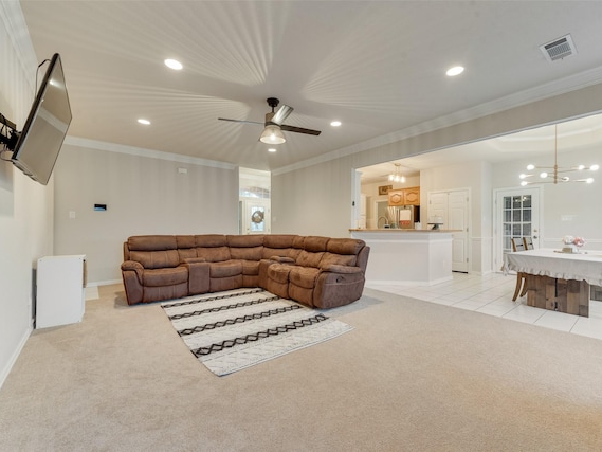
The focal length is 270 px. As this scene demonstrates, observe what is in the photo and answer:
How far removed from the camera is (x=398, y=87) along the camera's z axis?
3027 millimetres

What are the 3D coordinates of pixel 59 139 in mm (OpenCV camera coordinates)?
(-1980, -713, 2269)

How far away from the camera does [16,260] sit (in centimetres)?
234

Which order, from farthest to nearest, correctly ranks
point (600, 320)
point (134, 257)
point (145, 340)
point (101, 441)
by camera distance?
point (134, 257), point (600, 320), point (145, 340), point (101, 441)

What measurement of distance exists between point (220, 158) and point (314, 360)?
16.9ft

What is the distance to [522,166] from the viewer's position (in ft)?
19.9

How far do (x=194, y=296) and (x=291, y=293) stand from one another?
1.52 meters

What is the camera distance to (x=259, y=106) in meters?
3.57

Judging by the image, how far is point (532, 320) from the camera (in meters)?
3.14

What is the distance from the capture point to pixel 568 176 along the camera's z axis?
5.49 m

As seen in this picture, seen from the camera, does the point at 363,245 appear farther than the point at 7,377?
Yes

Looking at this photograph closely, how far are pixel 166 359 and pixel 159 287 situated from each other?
6.01 feet

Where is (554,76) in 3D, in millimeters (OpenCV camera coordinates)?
(2635, -1545, 2722)

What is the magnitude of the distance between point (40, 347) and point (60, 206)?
10.7 ft

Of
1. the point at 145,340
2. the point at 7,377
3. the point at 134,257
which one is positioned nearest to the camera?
the point at 7,377

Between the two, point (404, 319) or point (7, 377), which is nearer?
point (7, 377)

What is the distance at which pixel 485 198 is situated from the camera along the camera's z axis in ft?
20.7

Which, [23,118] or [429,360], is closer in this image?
[429,360]

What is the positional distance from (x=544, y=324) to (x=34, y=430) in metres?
4.48

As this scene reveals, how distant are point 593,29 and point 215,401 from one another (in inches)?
154

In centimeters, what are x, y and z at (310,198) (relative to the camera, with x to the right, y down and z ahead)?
(23, -65, 634)

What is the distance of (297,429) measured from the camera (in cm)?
150

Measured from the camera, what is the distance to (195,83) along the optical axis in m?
2.99
